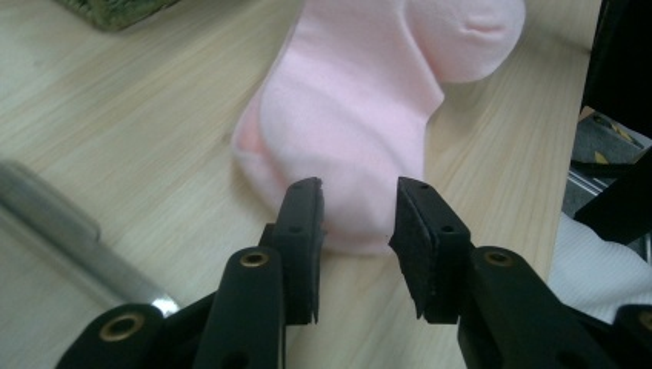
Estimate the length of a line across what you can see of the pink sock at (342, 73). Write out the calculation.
Actual size: about 8.0 cm
Endpoints: (286, 40), (424, 123)
Size in the image = sqrt((424 - 286)^2 + (123 - 40)^2) = 161 px
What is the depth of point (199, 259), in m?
0.118
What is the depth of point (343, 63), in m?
0.161
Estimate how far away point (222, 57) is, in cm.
16.5
